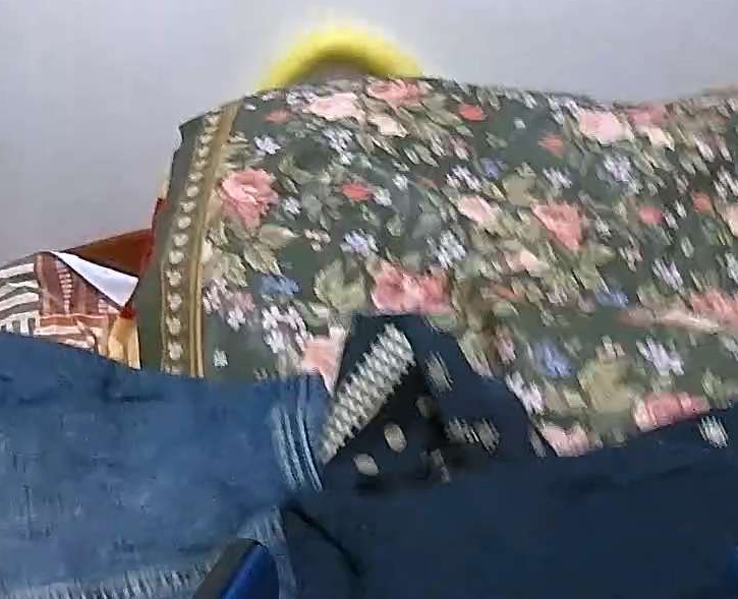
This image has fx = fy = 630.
Determine whether the floral bedspread at (550,232) is located at a distance greater than 0.4 m from the camera. Don't guess: give "NOT_FOUND" if it isn't shown.

yes

